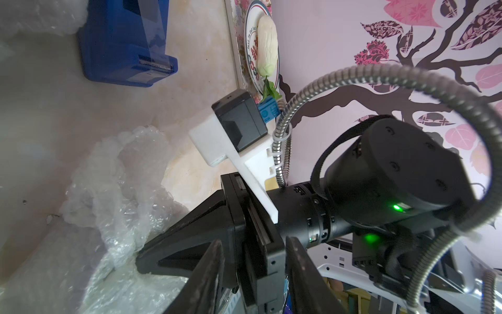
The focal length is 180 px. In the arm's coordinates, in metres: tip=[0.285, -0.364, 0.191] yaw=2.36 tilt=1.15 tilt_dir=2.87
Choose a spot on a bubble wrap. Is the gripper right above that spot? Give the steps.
Bubble wrap: at (79, 275)
Going straight down, the gripper lands at: (152, 223)
Offset right in the image ≈ -0.036 m
Offset up in the image ≈ -0.022 m
Image right, in the arm's axes = (cos(yaw), sin(yaw)) = (cos(2.36), sin(2.36)) = (-0.710, 0.704)
Image up, in the arm's axes = (-sin(yaw), cos(yaw)) = (-0.704, -0.710)
Move = offset right × image right + offset up × image up = -0.036 × (-0.710, 0.704) + (-0.022) × (-0.704, -0.710) = (0.041, -0.010) m
New position = tip + move = (0.285, -0.364) + (0.041, -0.010) = (0.326, -0.374) m
Length of the move = √(0.041² + (-0.010)²) = 0.042 m
Lined up (within 0.02 m)? 0.042 ≥ 0.02, so no
